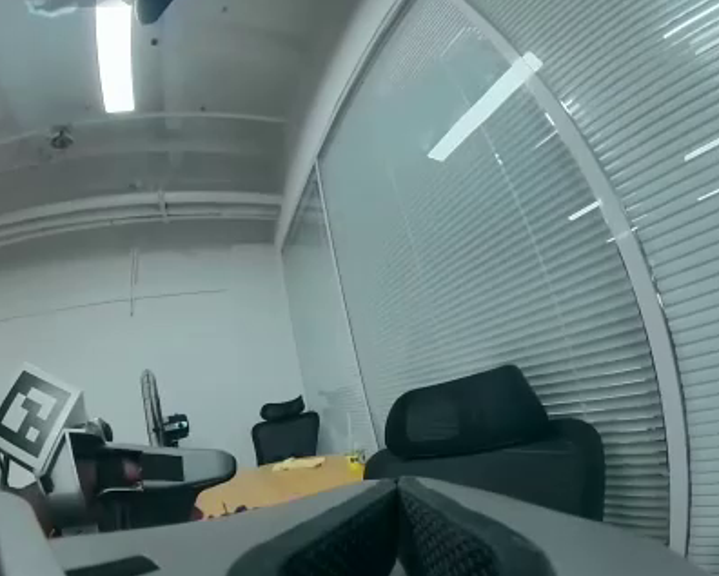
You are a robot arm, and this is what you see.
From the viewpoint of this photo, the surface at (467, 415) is 19.5 inches away.
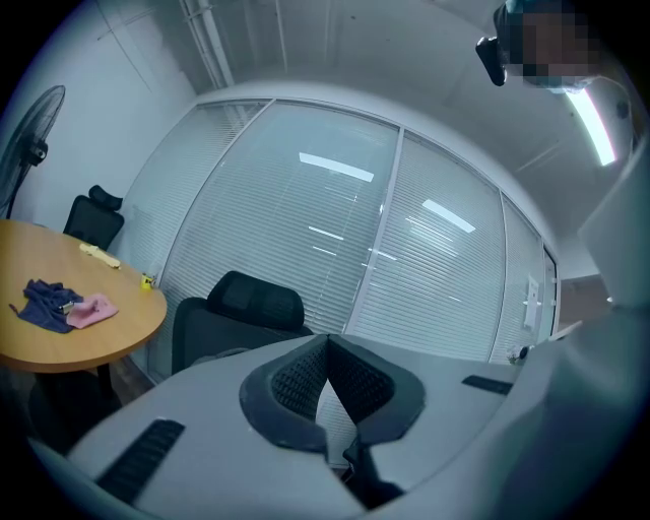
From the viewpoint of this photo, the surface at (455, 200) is 31.9 inches away.
